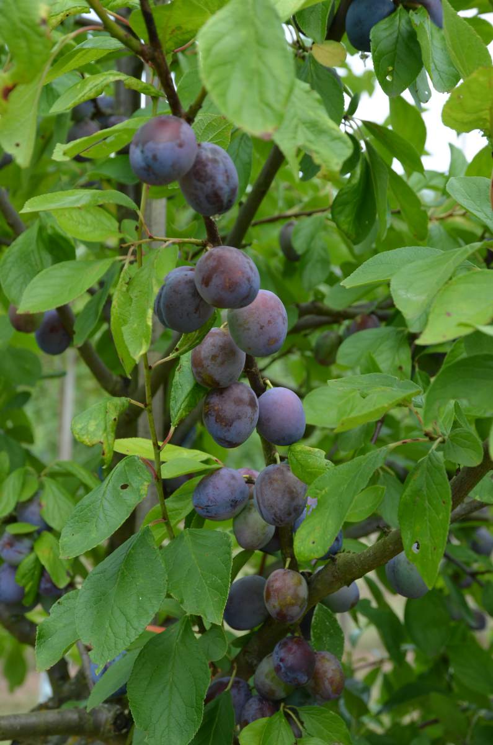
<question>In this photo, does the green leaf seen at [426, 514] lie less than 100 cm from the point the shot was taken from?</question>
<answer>Yes.</answer>
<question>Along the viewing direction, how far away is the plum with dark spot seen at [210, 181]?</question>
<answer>58.6 cm.</answer>
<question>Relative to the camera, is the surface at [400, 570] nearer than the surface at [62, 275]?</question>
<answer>No.</answer>
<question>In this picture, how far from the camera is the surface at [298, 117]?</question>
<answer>53.7 cm.</answer>
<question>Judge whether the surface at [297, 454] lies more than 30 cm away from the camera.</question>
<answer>Yes.</answer>
